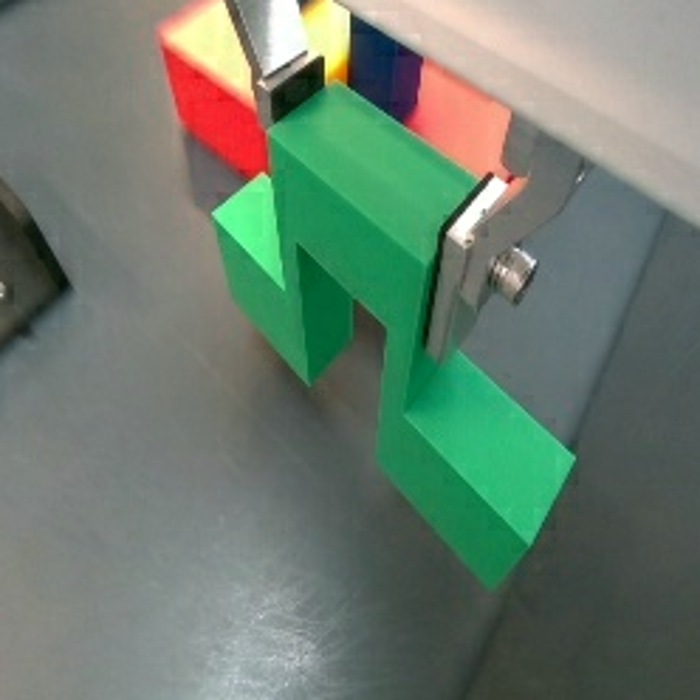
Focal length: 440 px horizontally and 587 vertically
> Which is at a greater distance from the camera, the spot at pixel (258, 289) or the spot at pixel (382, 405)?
Probably the spot at pixel (258, 289).
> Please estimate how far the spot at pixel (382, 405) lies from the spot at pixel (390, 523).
Estimated: 6.9cm.
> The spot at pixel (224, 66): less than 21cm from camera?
No.
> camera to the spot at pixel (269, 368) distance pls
About 24.9cm.
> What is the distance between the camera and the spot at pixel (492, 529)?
Around 14.7cm.
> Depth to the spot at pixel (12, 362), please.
Close to 24.4cm.
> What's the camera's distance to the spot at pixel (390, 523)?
About 21.5cm from the camera.
